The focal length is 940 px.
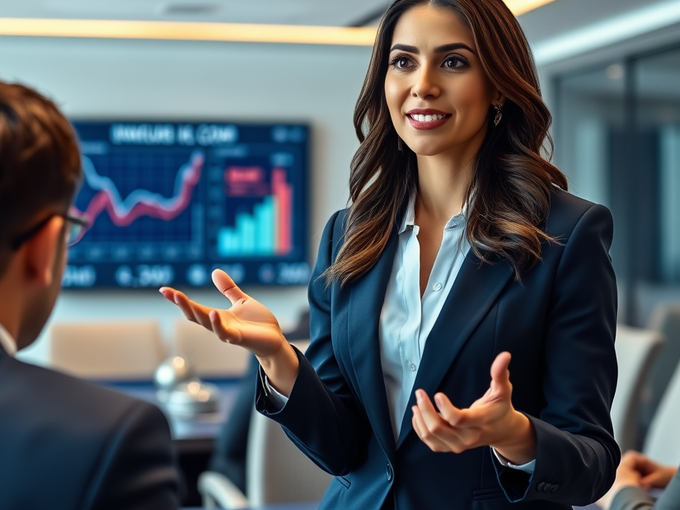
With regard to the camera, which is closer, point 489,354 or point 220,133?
point 489,354

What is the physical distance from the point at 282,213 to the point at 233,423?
3.35m

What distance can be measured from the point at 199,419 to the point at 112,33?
309 cm

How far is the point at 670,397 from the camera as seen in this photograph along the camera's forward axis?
10.5 ft

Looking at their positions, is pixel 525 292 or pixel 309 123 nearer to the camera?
pixel 525 292

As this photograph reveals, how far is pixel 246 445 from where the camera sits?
10.8 feet

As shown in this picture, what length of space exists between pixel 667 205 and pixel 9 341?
5.07 metres

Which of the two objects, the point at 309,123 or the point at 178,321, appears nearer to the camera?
the point at 178,321

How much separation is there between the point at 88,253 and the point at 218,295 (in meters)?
0.89

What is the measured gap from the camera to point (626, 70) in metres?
5.84

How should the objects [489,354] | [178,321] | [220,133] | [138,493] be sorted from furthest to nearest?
[220,133] > [178,321] > [489,354] > [138,493]

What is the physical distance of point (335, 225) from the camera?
1.70 meters

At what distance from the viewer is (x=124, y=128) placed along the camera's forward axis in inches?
245

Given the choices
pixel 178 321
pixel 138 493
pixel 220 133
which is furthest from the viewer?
pixel 220 133

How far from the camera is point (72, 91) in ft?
20.4

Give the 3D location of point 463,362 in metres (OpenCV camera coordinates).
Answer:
(0.18, 0.16, 1.39)

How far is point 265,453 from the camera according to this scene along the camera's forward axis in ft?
9.33

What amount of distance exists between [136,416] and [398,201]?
2.77 feet

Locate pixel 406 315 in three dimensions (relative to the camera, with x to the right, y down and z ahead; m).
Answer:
(0.11, 0.10, 1.50)

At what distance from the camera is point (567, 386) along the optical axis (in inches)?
52.6

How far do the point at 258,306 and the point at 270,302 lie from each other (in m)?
5.01

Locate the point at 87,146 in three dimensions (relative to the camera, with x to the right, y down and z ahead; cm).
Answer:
(-165, -71, 617)

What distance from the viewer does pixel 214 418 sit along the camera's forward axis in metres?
3.74
